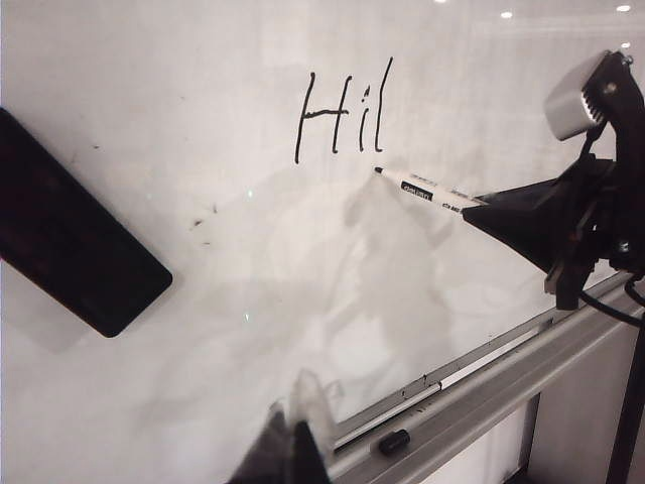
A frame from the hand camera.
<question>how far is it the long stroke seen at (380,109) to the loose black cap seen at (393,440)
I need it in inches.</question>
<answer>about 13.0 inches</answer>
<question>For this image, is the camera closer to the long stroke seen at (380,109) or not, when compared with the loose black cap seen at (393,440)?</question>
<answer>yes</answer>
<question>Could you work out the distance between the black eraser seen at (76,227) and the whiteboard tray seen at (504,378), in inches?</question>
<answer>about 21.2 inches</answer>
